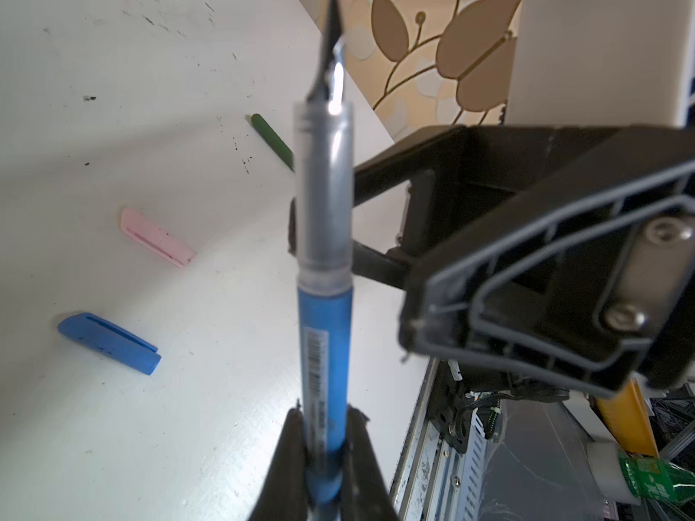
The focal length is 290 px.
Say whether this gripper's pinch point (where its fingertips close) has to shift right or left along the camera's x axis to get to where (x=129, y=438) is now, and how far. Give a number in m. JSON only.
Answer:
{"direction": "left", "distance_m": 0.126}

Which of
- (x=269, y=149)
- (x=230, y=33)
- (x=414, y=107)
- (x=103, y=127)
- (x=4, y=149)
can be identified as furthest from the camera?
(x=414, y=107)

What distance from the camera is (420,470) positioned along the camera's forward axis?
32.0cm

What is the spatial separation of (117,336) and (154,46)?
270 millimetres

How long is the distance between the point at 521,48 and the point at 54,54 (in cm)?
32.1

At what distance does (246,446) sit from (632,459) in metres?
0.788

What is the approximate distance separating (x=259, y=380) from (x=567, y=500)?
58.7 centimetres

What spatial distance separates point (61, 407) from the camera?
0.503 feet

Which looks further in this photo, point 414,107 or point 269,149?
point 414,107

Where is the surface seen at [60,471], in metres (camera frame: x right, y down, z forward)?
(-0.155, 0.107, 0.145)

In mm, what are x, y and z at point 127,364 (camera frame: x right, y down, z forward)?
(-140, 62, 174)

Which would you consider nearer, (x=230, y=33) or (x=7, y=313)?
(x=7, y=313)

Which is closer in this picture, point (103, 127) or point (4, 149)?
point (4, 149)

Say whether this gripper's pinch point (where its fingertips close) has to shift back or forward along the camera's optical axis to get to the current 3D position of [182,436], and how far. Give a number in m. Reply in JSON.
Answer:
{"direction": "forward", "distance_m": 0.093}

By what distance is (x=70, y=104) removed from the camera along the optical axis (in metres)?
0.207

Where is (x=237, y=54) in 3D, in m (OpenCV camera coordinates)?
(-0.138, -0.240, 0.353)

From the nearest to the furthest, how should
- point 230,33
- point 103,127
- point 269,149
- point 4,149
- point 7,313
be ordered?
point 7,313
point 4,149
point 103,127
point 269,149
point 230,33

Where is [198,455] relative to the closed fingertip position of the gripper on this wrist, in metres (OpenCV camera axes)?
(-0.093, 0.073, 0.096)

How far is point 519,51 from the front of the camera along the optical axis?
4.46 inches

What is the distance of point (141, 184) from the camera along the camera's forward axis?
0.732 feet

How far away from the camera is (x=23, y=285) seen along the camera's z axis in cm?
15.8

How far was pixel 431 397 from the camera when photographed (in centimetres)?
37.2

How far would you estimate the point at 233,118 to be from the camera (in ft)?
1.024

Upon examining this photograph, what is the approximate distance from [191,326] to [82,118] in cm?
17.3

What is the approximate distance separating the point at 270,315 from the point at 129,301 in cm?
10.9

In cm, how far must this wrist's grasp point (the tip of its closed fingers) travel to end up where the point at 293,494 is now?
3.3

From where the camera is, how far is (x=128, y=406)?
0.173 meters
